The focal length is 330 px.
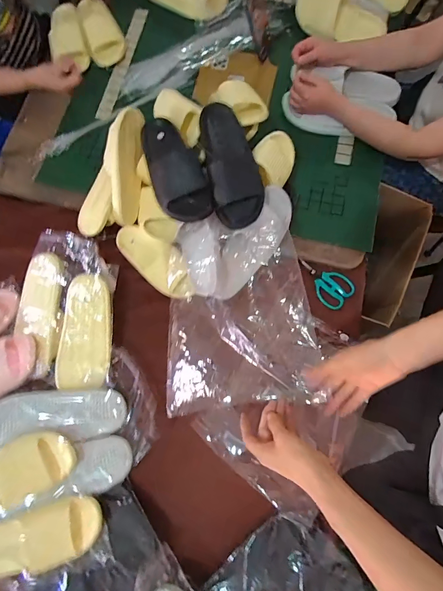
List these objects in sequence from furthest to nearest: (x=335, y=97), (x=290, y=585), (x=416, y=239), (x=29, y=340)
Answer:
(x=416, y=239)
(x=335, y=97)
(x=29, y=340)
(x=290, y=585)

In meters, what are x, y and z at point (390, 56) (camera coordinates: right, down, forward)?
(0.468, -0.661, 0.908)

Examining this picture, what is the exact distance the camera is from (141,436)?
68.9 centimetres

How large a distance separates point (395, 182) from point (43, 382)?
3.643ft

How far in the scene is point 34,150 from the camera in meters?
0.922

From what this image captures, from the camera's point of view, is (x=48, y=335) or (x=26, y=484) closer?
(x=26, y=484)

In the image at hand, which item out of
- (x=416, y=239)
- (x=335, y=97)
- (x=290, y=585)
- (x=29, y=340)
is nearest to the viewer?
(x=290, y=585)

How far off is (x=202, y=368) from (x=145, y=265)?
353mm

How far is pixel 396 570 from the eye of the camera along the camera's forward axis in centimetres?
31.2

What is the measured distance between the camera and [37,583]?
589mm

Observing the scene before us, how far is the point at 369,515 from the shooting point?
35.5 cm

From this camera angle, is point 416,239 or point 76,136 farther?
point 416,239

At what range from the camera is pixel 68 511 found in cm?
60.6

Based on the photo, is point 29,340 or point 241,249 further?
point 29,340

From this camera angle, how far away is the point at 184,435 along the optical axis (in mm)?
746

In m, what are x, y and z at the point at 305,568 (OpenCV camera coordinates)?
(0.156, 0.507, 0.610)

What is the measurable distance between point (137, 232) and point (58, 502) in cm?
58.8

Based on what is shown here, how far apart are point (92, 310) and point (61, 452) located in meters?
0.288

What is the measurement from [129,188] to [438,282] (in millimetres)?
902

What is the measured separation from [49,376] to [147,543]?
0.394 metres

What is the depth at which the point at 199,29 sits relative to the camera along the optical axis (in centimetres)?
100.0

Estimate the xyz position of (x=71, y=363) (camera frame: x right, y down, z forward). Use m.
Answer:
(-0.330, 0.149, 0.723)

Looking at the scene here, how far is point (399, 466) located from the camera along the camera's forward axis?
1.581 ft
